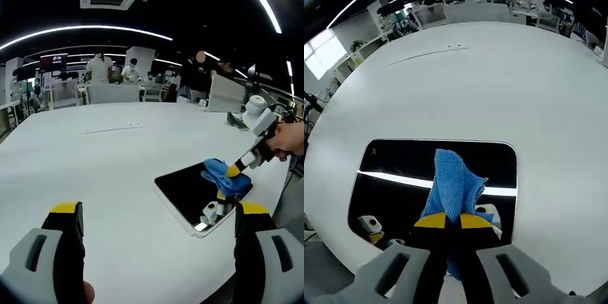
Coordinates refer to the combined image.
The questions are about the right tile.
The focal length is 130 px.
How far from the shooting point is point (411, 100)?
0.230 meters

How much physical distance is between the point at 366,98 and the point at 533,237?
0.451m

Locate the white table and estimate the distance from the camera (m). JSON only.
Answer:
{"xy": [502, 89], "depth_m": 0.203}

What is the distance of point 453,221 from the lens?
9.5 cm

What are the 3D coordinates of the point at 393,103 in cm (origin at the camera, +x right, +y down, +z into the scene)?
(-12.8, -10.1, 24.0)

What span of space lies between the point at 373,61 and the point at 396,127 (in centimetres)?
63.3

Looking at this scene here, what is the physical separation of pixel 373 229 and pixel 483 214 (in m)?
0.143

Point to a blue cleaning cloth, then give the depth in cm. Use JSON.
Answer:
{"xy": [453, 185], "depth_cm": 11.1}

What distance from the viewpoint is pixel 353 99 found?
31.5 cm

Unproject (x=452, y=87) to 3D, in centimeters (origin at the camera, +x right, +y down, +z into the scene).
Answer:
(-0.5, -11.8, 22.4)

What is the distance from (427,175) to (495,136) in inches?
3.90

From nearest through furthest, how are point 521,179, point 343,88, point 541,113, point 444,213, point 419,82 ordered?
1. point 444,213
2. point 521,179
3. point 541,113
4. point 419,82
5. point 343,88

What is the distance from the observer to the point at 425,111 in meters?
0.208

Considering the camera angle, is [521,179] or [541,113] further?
[541,113]

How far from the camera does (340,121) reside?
10.87 inches

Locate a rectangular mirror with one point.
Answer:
[400, 183]

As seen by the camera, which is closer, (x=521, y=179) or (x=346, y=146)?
(x=521, y=179)

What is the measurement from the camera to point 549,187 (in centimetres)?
12.4

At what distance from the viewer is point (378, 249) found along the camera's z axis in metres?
0.121

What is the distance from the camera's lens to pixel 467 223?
0.087 metres
